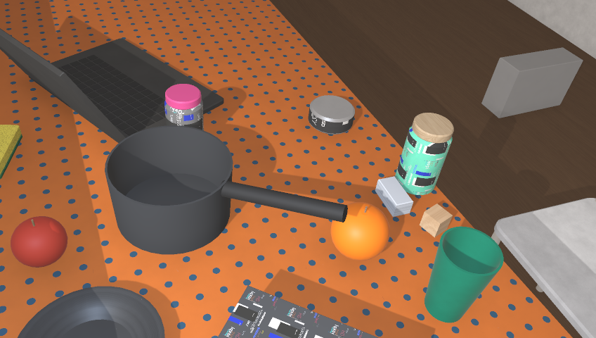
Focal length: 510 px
The distance separating the pot @ [184, 179] and the laptop @ [107, 84] is roughly 30 centimetres.
Measured in 3D, the distance from the can @ [331, 114] to the surface at [317, 315] is 44 centimetres.
Out of the jar @ [424, 153] and the can @ [331, 114], closest to the camera is the jar.
